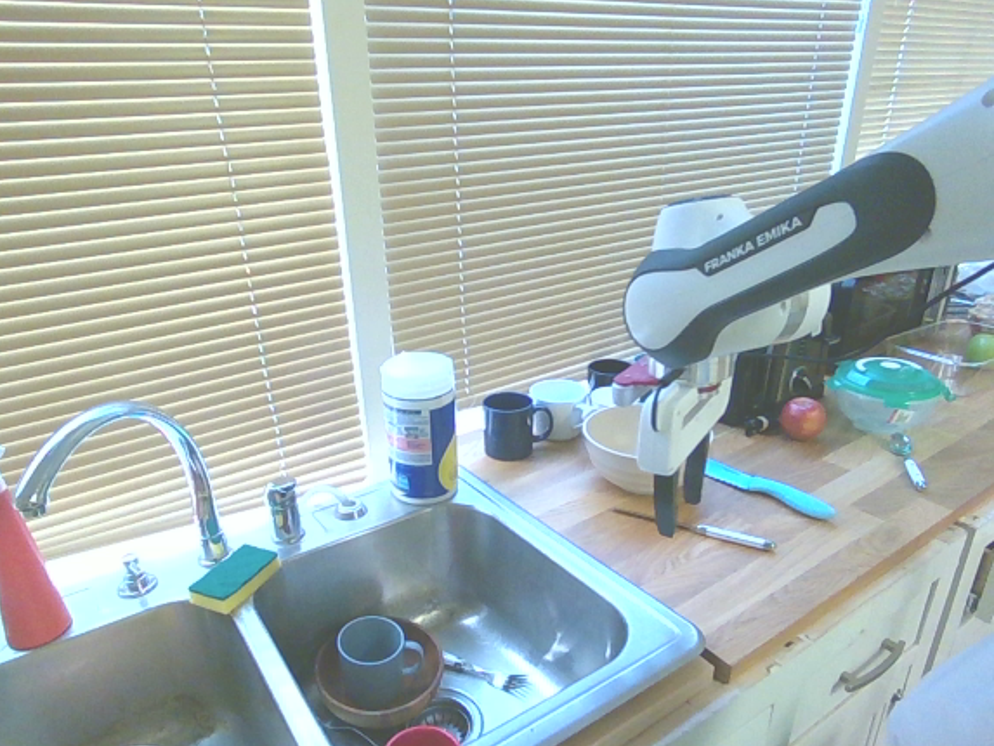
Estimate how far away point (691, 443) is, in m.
0.715
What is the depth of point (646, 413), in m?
0.668
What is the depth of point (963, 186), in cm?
38.5
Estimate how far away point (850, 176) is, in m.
0.419
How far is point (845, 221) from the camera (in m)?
0.425
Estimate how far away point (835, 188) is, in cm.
42.7
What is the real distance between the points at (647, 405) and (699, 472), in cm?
18.2
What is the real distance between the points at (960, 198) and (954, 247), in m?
0.030
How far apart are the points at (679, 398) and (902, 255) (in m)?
0.265
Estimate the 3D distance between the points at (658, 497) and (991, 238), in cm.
40.0
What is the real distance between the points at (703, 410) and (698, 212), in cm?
21.2
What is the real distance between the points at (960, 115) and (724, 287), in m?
0.164
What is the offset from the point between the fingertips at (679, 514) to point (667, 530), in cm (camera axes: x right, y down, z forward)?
-2.7, 1.1, -3.9
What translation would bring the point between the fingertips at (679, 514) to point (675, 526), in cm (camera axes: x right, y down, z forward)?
-1.9, 0.6, -4.5
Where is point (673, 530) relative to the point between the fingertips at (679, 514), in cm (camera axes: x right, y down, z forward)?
-2.1, 1.0, -4.4
